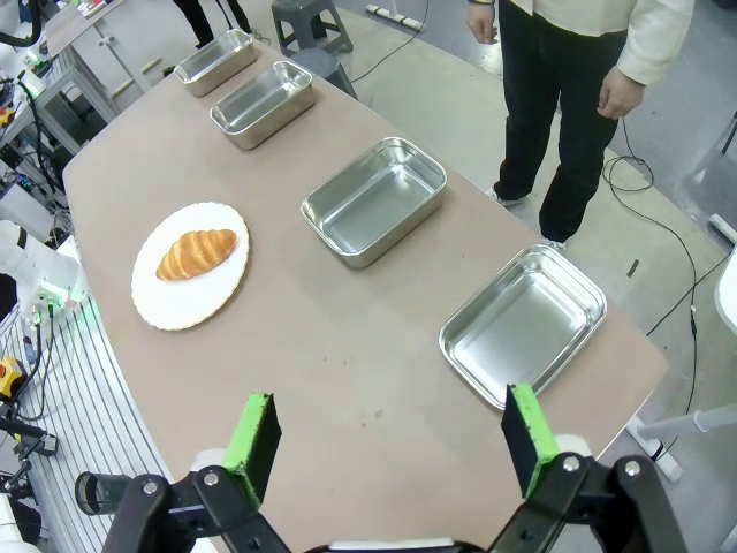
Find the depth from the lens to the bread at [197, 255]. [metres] 0.571
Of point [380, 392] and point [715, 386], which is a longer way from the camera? point [715, 386]
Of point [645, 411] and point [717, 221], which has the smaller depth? point [645, 411]
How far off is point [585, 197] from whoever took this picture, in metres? 1.154
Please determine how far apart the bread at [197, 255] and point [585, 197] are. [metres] 1.111
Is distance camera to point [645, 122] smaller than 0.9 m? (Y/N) N
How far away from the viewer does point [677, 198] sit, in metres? 1.372
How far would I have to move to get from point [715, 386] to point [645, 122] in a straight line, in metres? 1.228
